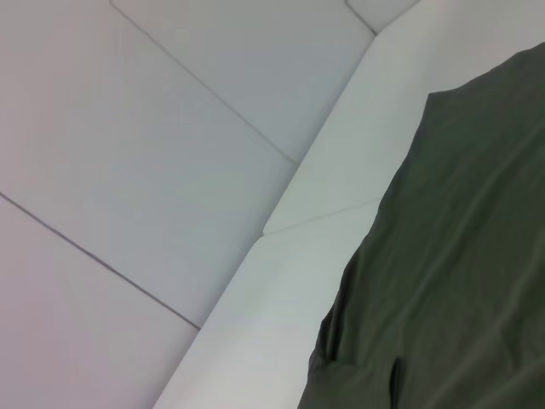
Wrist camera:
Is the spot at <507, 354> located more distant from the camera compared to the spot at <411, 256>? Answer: no
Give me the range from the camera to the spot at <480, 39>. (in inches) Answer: 28.3
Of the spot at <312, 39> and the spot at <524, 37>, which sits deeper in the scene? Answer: spot at <312, 39>
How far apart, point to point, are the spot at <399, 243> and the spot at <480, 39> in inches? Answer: 14.0
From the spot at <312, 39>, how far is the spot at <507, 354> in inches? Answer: 37.1
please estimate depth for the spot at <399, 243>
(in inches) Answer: 21.4
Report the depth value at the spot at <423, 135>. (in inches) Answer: 25.9
